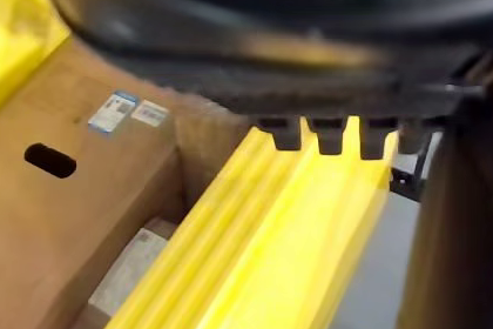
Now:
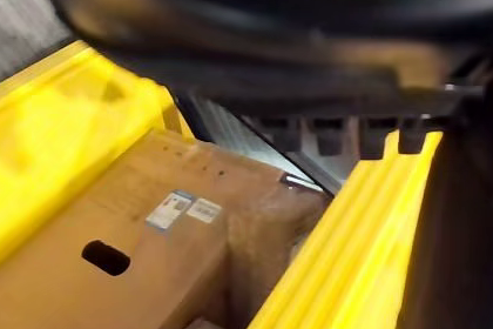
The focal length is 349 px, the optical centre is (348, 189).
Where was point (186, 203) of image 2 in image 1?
[129, 106]
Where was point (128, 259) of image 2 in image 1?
[74, 161]
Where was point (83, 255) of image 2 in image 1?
[26, 158]
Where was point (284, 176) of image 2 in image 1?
hidden
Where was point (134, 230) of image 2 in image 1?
[77, 133]
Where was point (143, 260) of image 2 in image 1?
[90, 163]
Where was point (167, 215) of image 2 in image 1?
[110, 118]
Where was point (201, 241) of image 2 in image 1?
[149, 145]
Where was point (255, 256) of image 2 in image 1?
[206, 159]
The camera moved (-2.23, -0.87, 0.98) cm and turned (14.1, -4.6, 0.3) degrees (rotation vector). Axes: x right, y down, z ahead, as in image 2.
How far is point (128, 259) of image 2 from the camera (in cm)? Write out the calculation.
Match in image 1: (74, 161)
Lens distortion: small
Without the rotation = (74, 161) rotated by (-14.1, 4.6, -0.3) degrees = (114, 248)
Parallax in x = 114 - 128 = -14 px
Pixels from centre = 114 - 348 = -234 px
Depth = (focal length · move right - pixels from centre · move ahead) / parallax = (349 · (-2.23) - (-234) · 0.98) / (-14) = (-778.27 - (-229.32)) / (-14) = -548.95 / (-14) = 39.2 cm
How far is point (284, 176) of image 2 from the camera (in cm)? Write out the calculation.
Match in image 1: hidden, so can't triangulate
Depth ≈ 43.8 cm
